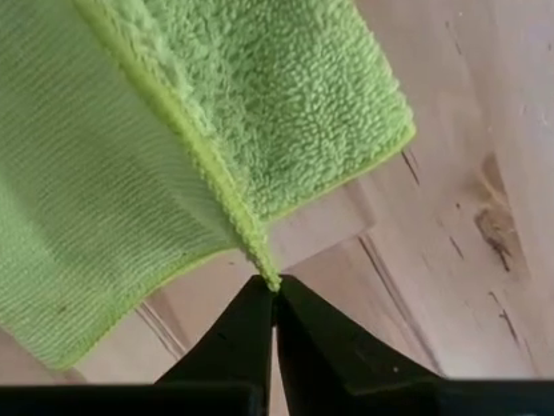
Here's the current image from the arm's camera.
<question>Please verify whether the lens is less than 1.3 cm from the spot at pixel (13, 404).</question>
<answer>no</answer>
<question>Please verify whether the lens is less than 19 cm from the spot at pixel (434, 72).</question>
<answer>yes</answer>
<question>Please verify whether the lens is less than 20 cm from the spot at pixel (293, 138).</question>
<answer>yes</answer>
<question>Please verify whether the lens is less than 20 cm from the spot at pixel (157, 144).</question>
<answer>yes</answer>
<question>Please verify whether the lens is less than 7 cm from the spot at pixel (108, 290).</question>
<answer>no</answer>
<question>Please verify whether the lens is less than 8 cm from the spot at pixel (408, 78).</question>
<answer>no</answer>
